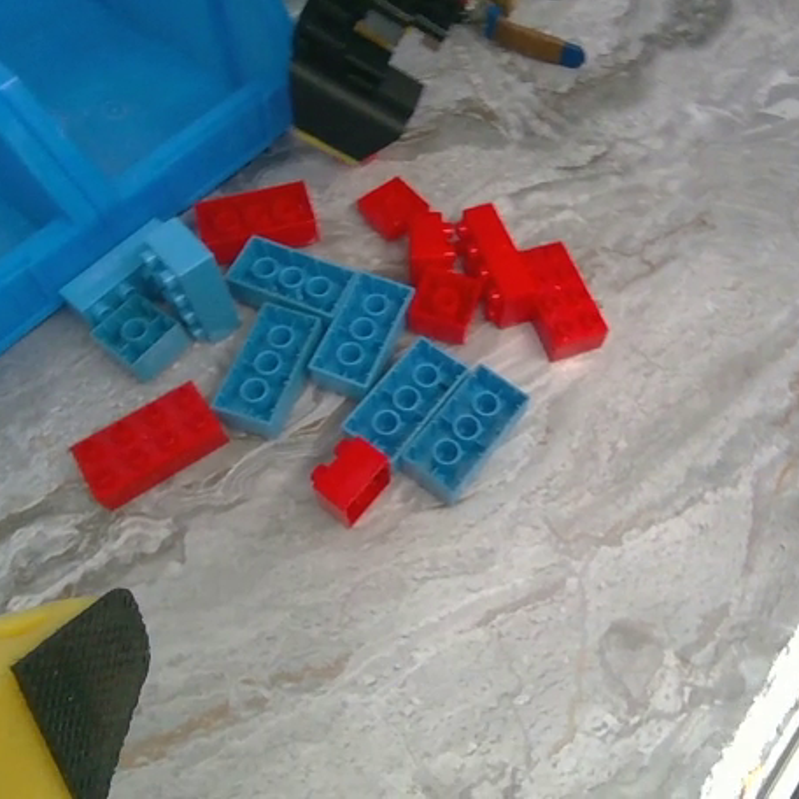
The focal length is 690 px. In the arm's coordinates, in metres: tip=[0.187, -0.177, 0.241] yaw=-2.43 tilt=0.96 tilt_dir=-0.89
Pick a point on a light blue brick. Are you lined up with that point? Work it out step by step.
Light blue brick: pixel (451, 447)
Going straight down, the gripper lands at: (451, 723)
Error right in the picture ≈ -0.002 m
Error up in the picture ≈ 0.119 m
Picture right, in the arm's axes = (cos(yaw), sin(yaw)) = (cos(-2.43), sin(-2.43)) = (-0.757, -0.653)
Picture up, in the arm's axes = (-sin(yaw), cos(yaw)) = (0.653, -0.757)
Move = error right · picture right + error up · picture up = -0.002 · (-0.757, -0.653) + 0.119 · (0.653, -0.757) = (0.079, -0.089) m
New position = tip + move = (0.187, -0.177) + (0.079, -0.089) = (0.266, -0.266) m
Length of the move = √(0.079² + (-0.089)²) = 0.119 m
Lined up (within 0.02 m)? 0.119 ≥ 0.02, so no
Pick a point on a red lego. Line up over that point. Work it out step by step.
Red lego: pixel (170, 431)
Going straight down, the gripper lands at: (451, 723)
Error right in the picture ≈ -0.135 m
Error up in the picture ≈ 0.123 m
Picture right, in the arm's axes = (cos(yaw), sin(yaw)) = (cos(-2.43), sin(-2.43)) = (-0.757, -0.653)
Picture up, in the arm's axes = (-sin(yaw), cos(yaw)) = (0.653, -0.757)
Move = error right · picture right + error up · picture up = -0.135 · (-0.757, -0.653) + 0.123 · (0.653, -0.757) = (0.183, -0.005) m
New position = tip + move = (0.187, -0.177) + (0.183, -0.005) = (0.370, -0.182) m
Length of the move = √(0.183² + (-0.005)²) = 0.183 m
Lined up already (within 0.02 m)? 0.183 ≥ 0.02, so no
